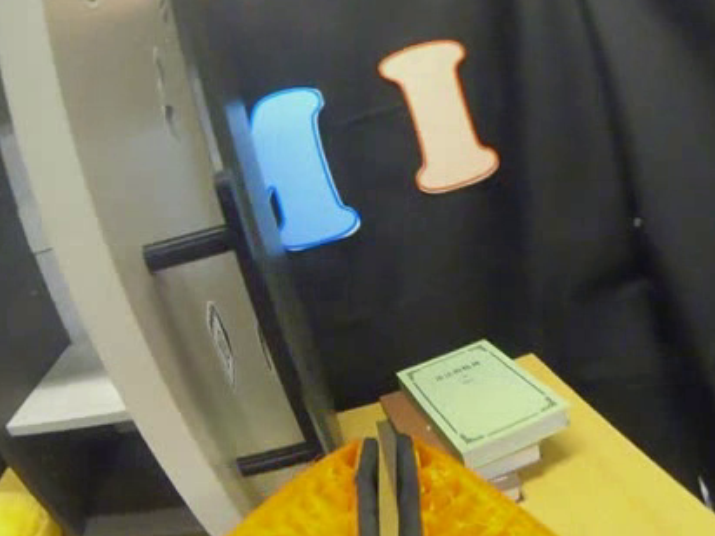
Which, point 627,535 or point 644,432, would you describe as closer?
point 627,535

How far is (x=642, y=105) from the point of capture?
89.2cm

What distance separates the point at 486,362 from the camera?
868 millimetres

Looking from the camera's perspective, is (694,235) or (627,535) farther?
(694,235)

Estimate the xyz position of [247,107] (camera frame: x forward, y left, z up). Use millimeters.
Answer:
(881, 186, 302)

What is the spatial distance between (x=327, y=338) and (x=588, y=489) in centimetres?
54.7

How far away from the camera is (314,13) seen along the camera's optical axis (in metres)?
0.887

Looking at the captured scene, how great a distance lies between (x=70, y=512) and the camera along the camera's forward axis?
60.7 cm

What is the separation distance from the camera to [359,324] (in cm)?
103.2

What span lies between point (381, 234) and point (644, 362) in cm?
66.9

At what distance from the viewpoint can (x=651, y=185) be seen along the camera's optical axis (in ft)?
3.090

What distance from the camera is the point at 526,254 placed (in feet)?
3.612

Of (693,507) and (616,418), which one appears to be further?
(616,418)

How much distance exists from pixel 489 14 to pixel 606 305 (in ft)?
2.365

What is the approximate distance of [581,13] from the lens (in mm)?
920

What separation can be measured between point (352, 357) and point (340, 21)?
70.4 cm

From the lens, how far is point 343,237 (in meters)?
0.980

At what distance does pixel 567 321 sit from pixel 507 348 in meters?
0.148

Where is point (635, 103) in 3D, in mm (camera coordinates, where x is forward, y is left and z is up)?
(903, -521, 339)

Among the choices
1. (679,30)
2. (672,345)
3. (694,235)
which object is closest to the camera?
(679,30)

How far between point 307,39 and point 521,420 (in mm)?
776

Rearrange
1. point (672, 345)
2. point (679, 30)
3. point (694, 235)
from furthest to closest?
point (672, 345) > point (694, 235) > point (679, 30)

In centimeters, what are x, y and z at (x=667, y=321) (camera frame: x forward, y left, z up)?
(101.6, -63.3, -13.8)
